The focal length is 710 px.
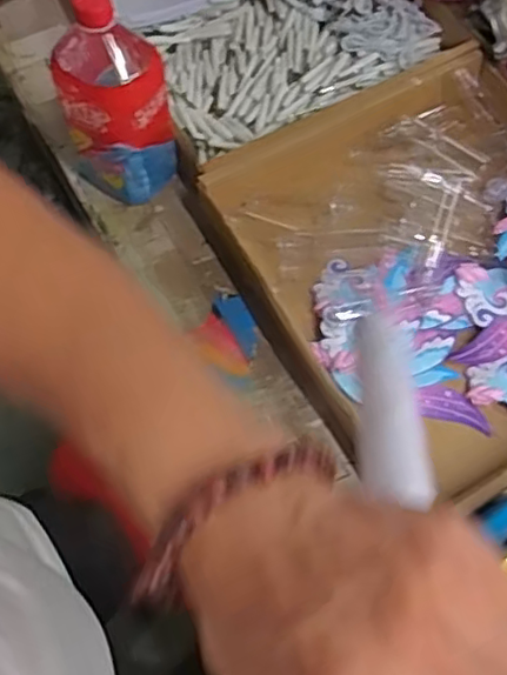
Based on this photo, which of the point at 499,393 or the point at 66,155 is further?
the point at 66,155

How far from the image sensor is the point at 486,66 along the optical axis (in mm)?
738

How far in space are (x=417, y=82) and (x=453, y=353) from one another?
0.953 feet

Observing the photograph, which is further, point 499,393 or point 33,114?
point 33,114

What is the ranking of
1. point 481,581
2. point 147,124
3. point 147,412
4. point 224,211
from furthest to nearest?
point 224,211
point 147,124
point 147,412
point 481,581

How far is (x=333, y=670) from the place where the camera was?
16.8 centimetres

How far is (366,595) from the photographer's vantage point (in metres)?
0.181

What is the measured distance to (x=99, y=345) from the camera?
0.847ft

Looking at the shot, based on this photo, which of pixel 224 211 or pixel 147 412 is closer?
pixel 147 412

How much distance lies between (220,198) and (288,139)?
0.089m

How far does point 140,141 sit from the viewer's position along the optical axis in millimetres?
633

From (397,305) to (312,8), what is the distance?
38.3 cm

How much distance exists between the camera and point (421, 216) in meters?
0.677

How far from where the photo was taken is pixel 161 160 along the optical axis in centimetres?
68.5

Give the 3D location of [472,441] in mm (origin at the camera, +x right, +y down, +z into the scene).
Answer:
(196, 92, 629)

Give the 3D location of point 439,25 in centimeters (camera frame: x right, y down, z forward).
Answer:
(21.5, -36.0, 79.5)

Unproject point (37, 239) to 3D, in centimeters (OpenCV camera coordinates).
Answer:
(-8.2, -3.8, 27.3)

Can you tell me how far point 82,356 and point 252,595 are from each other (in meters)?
0.106

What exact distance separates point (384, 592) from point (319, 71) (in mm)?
693

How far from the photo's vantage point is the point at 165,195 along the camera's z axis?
724mm

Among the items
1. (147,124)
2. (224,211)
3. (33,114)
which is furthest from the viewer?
(33,114)

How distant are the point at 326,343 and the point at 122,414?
0.414 m

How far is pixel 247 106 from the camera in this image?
75.9cm
